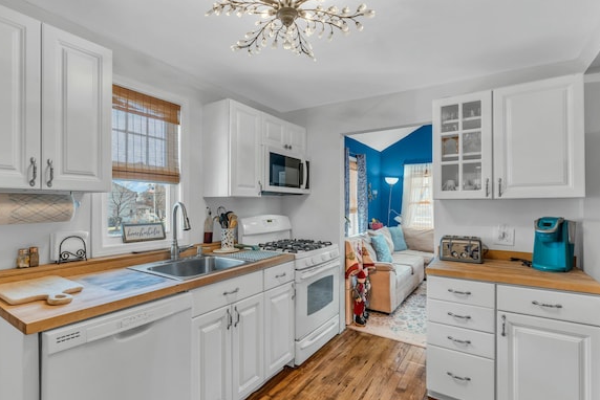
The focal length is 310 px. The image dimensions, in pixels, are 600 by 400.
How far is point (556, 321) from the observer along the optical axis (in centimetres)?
184

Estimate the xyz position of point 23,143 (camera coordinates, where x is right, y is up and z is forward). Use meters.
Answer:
(-1.26, 0.25, 1.38)

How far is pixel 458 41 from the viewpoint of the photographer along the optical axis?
2.10m

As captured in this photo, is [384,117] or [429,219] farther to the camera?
[429,219]

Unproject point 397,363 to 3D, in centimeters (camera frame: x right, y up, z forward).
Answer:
(82, -140, 266)

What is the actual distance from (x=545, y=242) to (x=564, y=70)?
1.29m

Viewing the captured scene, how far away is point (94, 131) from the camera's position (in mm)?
1639

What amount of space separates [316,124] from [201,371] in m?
2.58

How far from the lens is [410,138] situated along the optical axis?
6332 mm

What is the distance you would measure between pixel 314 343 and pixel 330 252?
2.72ft

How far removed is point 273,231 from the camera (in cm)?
324

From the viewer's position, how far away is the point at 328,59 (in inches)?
91.4

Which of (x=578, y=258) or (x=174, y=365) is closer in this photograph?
(x=174, y=365)

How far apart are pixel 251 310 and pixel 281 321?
392 mm

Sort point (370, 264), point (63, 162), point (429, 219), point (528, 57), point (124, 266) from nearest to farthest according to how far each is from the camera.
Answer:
point (63, 162) < point (124, 266) < point (528, 57) < point (370, 264) < point (429, 219)

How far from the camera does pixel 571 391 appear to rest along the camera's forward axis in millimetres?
1803

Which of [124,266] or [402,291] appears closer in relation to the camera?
[124,266]

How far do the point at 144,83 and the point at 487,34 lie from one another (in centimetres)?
229

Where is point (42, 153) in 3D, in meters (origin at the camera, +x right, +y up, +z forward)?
(-1.22, 0.22, 1.44)

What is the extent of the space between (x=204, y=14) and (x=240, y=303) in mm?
1749

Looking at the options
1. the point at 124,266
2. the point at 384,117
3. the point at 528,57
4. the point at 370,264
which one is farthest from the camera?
the point at 370,264

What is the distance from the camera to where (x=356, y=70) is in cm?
253

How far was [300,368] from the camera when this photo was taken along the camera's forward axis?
2.56 m
